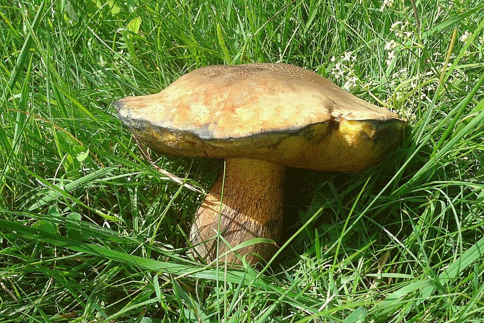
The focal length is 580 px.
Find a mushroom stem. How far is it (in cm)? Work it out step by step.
Location: (242, 210)
Endpoints: (208, 261), (273, 163)
Apparent size = √((273 - 208)² + (261 - 163)²) = 118 px
Actual size ≈ 6.8 cm
Depth = focal length · actual size / apparent size = 580 · 6.8 / 118 = 33.4 cm
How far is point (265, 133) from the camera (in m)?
0.27
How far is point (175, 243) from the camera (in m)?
0.36
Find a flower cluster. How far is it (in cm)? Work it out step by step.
Location: (345, 70)
Endpoints: (342, 53), (348, 89)
Apparent size = √((348 - 342)² + (89 - 53)²) = 36 px
Actual size ≈ 2.3 cm
Depth = focal length · actual size / apparent size = 580 · 2.3 / 36 = 37.1 cm
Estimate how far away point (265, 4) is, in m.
0.41
